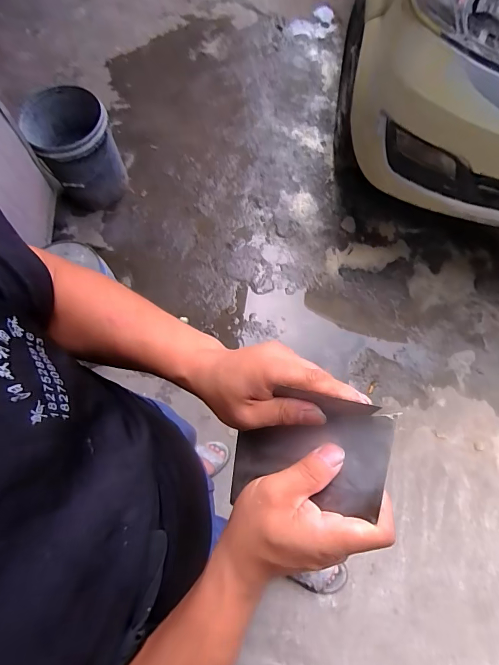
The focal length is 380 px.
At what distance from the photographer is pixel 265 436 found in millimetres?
327

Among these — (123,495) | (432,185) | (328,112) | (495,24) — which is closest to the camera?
(123,495)

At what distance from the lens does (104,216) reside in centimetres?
180.1

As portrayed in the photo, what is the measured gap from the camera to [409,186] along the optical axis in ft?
4.249

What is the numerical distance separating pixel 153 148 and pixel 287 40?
3.532ft

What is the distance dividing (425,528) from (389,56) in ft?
4.745

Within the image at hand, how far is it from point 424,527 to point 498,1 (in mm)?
1462

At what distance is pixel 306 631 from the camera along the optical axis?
114.0cm

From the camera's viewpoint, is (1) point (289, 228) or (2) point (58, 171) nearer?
(2) point (58, 171)

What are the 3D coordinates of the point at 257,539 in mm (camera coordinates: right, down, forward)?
(5, 139, 258)

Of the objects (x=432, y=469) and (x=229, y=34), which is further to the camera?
(x=229, y=34)

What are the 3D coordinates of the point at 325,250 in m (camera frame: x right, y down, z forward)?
(0.346, -0.377, 1.755)

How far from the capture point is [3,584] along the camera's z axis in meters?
0.200

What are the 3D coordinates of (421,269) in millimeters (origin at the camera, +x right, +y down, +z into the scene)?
(755, -275, 1682)

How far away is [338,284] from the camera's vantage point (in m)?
1.712

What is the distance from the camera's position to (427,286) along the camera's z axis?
165.0 cm

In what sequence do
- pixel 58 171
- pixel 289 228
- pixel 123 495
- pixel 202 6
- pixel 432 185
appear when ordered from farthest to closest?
pixel 202 6
pixel 289 228
pixel 58 171
pixel 432 185
pixel 123 495

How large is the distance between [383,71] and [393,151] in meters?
0.220

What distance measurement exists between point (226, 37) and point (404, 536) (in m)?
2.572

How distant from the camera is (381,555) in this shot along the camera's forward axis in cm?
112.5

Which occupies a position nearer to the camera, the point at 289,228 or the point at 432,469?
the point at 432,469

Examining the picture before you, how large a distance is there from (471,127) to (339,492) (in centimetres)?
111.3

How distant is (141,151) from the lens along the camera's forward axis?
1881 millimetres
